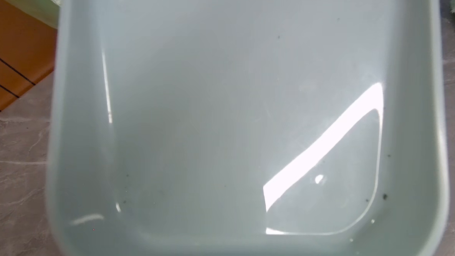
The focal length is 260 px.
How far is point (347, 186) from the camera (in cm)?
10.0
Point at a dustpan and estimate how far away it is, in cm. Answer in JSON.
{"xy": [247, 175], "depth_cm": 9.9}
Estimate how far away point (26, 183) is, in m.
0.386
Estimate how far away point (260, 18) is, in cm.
9.8
